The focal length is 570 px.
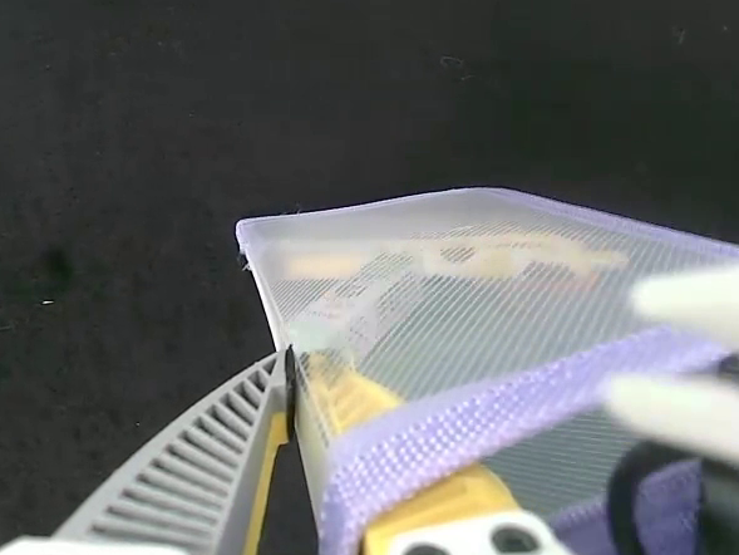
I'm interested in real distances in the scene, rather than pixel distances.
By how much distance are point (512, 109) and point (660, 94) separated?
0.091 metres

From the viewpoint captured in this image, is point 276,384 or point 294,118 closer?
point 276,384

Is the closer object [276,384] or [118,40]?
[276,384]

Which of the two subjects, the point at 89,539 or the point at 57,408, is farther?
the point at 57,408

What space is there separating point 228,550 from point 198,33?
0.323m

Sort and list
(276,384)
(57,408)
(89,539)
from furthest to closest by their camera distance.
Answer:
1. (57,408)
2. (276,384)
3. (89,539)

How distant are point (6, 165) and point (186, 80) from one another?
0.363 ft

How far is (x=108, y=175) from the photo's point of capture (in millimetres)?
321

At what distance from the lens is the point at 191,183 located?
322 mm

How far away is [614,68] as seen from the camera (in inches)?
13.56

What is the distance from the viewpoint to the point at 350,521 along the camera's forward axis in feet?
0.275

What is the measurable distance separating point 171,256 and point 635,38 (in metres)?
0.306

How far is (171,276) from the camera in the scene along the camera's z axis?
31.6cm

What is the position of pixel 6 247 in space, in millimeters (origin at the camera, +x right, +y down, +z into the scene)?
(-201, -16, 315)

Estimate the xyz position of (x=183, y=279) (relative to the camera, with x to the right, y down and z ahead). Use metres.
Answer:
(-0.103, 0.001, 0.316)

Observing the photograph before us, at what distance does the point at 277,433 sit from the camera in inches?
4.63

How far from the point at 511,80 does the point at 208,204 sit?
193mm

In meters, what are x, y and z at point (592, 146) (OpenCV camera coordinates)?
(0.132, -0.077, 0.336)

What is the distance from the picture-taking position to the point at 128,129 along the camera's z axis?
1.067 ft

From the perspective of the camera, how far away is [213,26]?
339 millimetres

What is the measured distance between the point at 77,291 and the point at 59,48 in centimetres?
14.4

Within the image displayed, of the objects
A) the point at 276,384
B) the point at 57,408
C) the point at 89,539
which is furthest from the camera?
the point at 57,408

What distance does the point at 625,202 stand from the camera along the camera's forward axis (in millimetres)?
331
